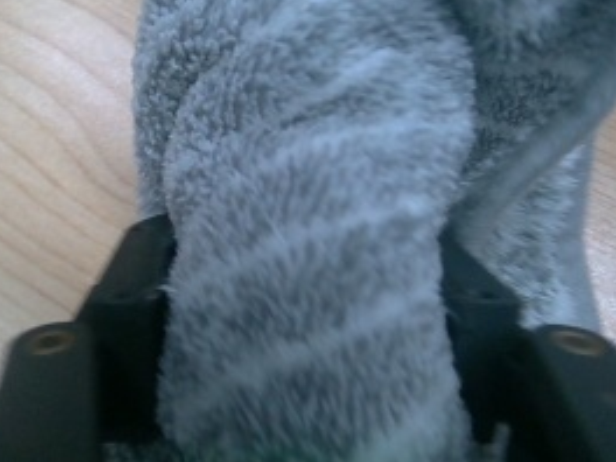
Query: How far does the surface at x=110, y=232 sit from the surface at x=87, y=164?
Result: 0.020m
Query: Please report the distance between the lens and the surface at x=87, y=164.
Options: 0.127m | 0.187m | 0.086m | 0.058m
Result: 0.127m
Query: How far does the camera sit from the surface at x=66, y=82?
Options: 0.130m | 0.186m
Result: 0.130m
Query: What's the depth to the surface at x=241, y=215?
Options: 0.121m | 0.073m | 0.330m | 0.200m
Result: 0.073m
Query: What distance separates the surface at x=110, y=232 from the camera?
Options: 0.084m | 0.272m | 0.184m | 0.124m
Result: 0.124m
